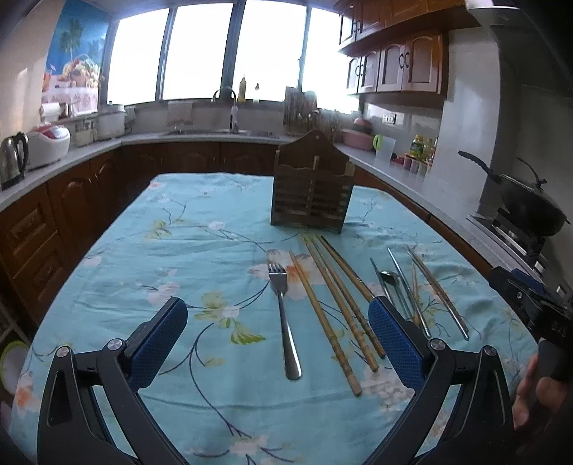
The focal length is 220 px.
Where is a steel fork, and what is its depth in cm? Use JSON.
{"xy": [285, 315], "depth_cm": 23.6}
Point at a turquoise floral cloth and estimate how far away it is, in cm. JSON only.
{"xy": [186, 229], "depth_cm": 36.6}
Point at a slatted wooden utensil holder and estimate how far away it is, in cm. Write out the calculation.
Pixel: (311, 190)
Edges: (273, 175), (354, 184)
Size in pixels = √((354 - 273)² + (184 - 175)²) = 81 px
Actual size ≈ 14.5 cm
Distance from the camera = focal length × actual size / size in pixels = 220 × 14.5 / 81 = 39.4 cm
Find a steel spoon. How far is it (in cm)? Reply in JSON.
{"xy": [390, 283], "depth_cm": 30.0}
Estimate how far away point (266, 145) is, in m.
1.285
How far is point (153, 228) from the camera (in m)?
0.355
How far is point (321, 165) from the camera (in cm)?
41.3
